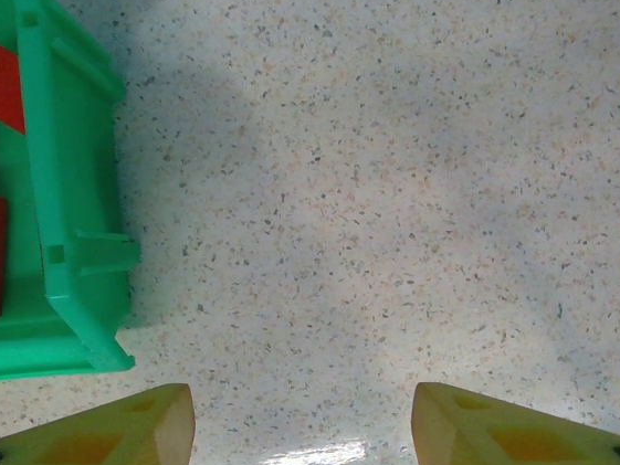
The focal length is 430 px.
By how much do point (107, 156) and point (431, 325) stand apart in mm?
191

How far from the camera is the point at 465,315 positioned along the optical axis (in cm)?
23.1

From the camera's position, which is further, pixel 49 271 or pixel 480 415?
pixel 49 271

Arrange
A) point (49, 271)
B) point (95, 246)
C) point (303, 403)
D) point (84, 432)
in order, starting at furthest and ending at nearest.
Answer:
point (303, 403) > point (95, 246) > point (49, 271) > point (84, 432)

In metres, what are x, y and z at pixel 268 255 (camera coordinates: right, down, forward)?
(-0.023, 0.013, 0.233)

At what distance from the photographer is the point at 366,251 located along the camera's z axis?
0.765 feet

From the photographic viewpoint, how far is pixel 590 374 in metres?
0.229

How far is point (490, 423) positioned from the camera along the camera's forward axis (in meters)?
0.071

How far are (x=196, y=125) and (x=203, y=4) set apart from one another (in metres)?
0.068

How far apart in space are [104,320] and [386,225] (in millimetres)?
146

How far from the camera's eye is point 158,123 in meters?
0.237

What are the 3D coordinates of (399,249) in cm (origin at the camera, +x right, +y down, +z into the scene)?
(4.8, 0.9, 23.3)

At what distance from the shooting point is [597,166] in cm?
23.5

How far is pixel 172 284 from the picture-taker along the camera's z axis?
233mm

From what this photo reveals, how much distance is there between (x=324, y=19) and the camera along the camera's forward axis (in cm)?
24.0

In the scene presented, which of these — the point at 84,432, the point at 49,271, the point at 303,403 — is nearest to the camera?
the point at 84,432

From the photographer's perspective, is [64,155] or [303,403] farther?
[303,403]

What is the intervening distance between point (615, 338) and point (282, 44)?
0.238m

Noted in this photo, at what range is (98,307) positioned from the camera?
0.179 meters

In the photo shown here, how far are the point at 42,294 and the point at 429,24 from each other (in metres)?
0.256

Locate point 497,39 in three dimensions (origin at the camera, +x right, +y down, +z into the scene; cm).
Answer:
(10.2, -10.5, 23.9)

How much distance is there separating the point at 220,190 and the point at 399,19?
135 mm
